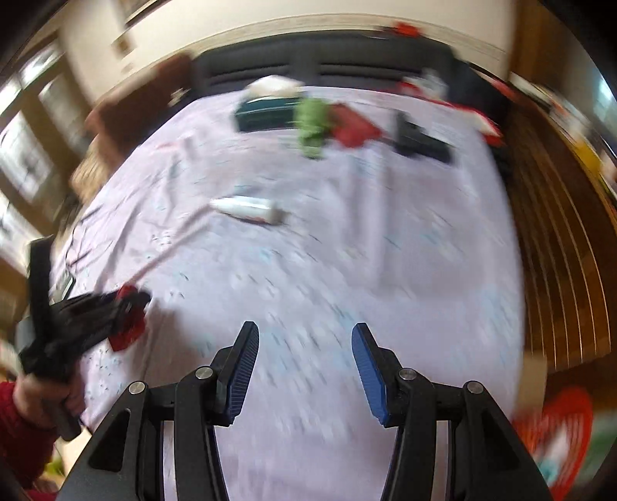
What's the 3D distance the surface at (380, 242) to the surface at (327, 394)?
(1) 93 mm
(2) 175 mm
(2)

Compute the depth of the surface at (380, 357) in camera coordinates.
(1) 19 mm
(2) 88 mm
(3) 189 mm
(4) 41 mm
(2)

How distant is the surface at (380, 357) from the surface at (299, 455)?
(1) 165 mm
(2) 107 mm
(1)

